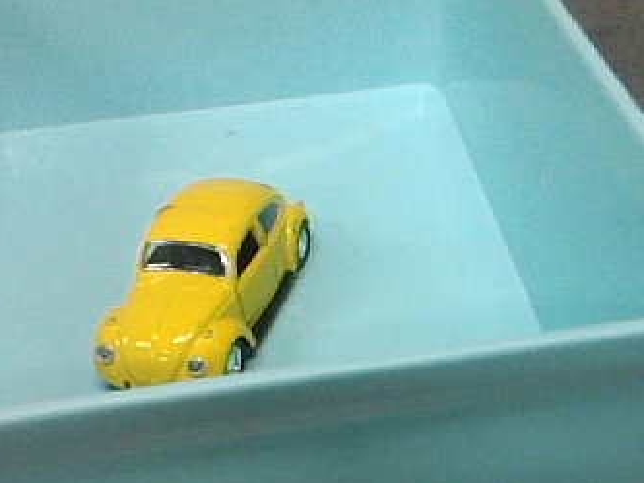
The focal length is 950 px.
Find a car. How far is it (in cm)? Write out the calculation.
Position in the image: (220, 247)
Edge pixels: (140, 259), (258, 319)
Size in pixels = √((258 − 140)² + (319 − 259)²) = 132 px
Real size ≈ 4.3 cm
Distance from the camera = focal length × real size / size in pixels = 950 × 4.3 / 132 = 30.9 cm
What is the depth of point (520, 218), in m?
0.340
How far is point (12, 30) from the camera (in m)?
0.422
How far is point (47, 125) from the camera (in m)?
0.453
